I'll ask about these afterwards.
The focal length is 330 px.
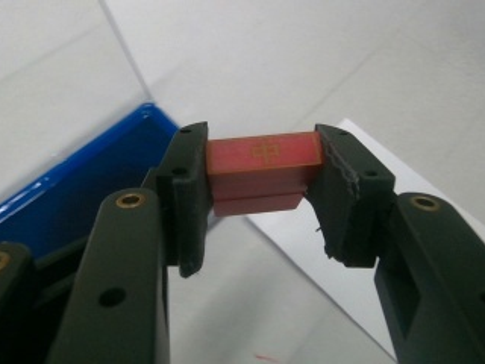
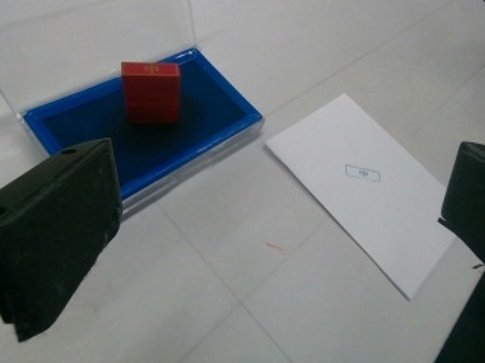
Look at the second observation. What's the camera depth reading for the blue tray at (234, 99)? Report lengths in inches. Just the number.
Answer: 9.8
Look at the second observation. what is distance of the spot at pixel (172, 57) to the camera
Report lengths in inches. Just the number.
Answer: 10.0
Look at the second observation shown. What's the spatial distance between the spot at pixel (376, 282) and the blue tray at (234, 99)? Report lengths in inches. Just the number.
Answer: 6.5
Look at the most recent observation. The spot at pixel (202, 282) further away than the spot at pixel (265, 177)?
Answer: no
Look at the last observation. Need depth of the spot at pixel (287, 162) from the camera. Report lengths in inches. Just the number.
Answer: 9.7
